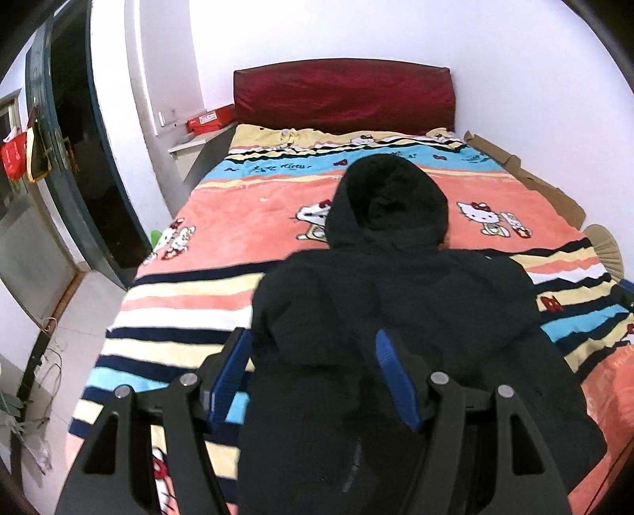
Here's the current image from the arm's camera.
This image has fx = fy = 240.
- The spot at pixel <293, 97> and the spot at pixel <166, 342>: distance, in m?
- 1.477 m
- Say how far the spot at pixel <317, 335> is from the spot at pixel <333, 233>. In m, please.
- 0.266 m
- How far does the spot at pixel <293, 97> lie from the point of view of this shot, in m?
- 1.241 m
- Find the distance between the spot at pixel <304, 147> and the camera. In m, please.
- 1.224 m
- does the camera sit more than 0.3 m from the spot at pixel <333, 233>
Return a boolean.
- true
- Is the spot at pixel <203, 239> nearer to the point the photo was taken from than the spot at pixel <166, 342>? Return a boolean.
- false
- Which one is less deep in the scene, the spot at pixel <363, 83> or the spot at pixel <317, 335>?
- the spot at pixel <317, 335>
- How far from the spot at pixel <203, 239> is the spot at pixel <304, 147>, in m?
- 0.863 m
